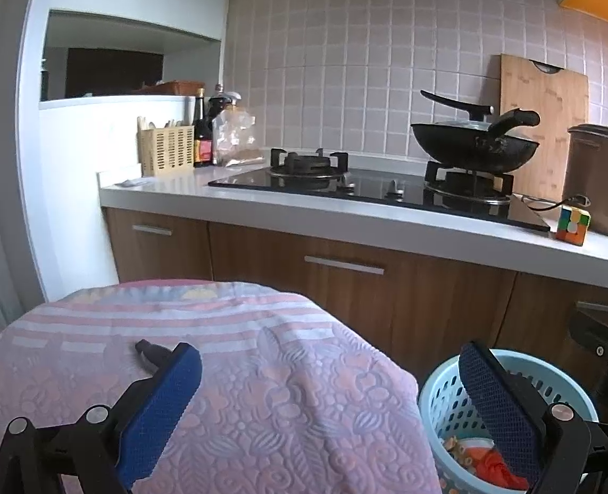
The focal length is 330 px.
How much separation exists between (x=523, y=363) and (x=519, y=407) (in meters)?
0.46

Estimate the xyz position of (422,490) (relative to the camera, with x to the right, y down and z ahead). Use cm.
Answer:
(9.5, 20.5, 20.6)

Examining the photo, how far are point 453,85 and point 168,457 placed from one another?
3.639 ft

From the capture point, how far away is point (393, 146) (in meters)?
1.01

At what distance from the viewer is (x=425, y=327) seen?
21.64 inches

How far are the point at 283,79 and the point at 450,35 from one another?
0.60 metres

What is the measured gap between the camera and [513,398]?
0.07 meters

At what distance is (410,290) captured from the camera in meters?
0.54

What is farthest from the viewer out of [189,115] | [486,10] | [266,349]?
[189,115]

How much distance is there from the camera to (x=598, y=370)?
1.377ft

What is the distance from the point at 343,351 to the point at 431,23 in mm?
1016

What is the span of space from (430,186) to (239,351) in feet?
1.87

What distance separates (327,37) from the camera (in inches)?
37.87

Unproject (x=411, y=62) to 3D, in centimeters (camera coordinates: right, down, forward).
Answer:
(33.3, -59.5, 88.9)

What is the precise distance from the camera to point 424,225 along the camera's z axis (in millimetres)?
479

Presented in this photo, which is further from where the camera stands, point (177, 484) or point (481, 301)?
point (481, 301)

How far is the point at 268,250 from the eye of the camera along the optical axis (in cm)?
62.4

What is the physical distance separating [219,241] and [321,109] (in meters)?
0.65

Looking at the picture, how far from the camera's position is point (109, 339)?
36.1 cm

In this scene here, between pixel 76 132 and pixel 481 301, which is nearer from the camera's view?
pixel 481 301

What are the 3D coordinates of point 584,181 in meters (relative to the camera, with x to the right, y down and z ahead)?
(0.623, -0.153, 0.522)

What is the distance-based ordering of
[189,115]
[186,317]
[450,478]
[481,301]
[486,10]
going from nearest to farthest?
[450,478] < [186,317] < [481,301] < [486,10] < [189,115]

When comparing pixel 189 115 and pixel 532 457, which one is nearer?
pixel 532 457
